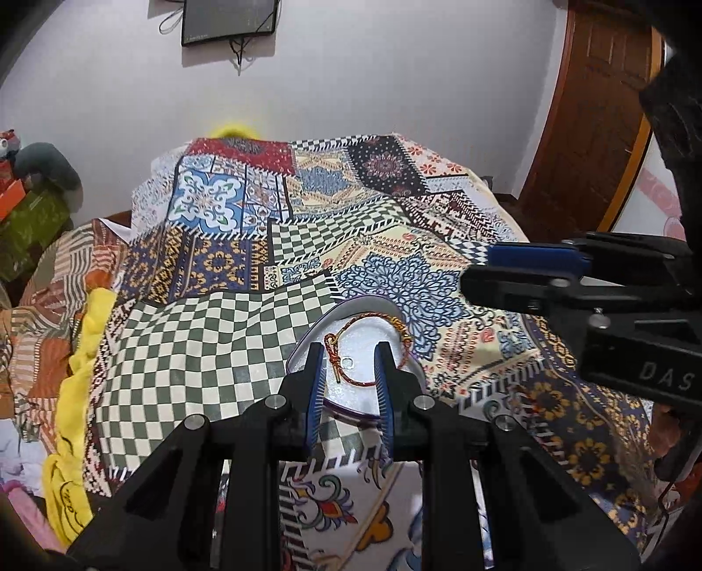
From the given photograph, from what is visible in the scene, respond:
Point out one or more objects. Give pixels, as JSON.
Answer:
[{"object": "yellow cloth", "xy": [77, 386]}, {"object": "dark wall-mounted screen", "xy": [230, 19]}, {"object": "thin red-and-gold braided cord bracelet", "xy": [351, 347]}]

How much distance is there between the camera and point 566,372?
0.627ft

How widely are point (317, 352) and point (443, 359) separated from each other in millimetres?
144

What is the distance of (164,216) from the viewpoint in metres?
0.33

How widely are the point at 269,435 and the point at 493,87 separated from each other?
1931mm

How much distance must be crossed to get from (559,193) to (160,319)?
7.189 feet

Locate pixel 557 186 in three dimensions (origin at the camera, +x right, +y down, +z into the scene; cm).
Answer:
(149.7, -69.7, 143.7)

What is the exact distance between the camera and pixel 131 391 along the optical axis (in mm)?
161

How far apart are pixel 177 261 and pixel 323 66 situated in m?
1.16

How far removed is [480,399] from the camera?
16.9 centimetres

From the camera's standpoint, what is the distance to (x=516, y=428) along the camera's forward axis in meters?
0.06

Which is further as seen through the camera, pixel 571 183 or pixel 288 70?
pixel 571 183

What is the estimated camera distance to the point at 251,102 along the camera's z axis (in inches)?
37.79

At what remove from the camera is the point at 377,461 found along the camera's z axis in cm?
16.6

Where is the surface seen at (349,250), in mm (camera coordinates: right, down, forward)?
(-2, -38, 317)

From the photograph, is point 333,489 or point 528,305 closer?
point 528,305

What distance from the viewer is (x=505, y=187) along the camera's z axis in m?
1.86

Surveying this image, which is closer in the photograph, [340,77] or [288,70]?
[288,70]
